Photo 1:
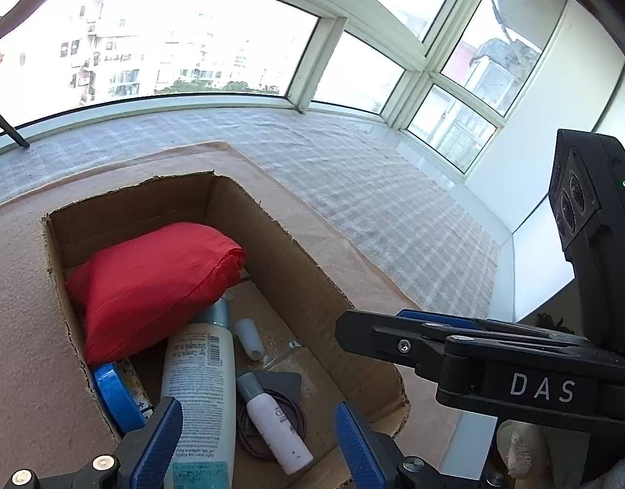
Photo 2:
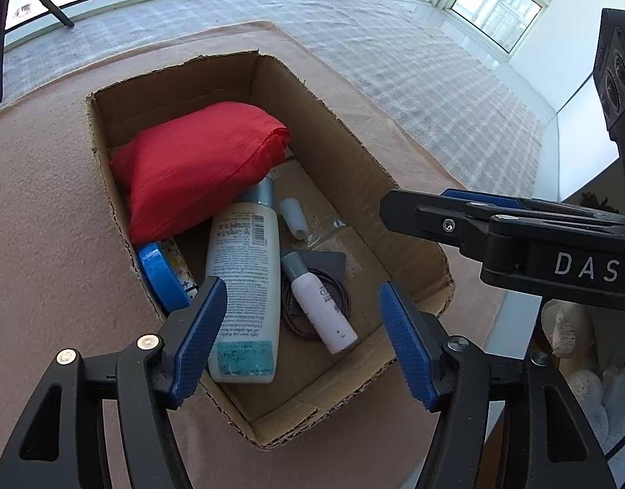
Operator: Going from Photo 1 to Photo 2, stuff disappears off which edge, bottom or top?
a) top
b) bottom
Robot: a
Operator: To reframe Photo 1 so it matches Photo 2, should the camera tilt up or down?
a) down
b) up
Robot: a
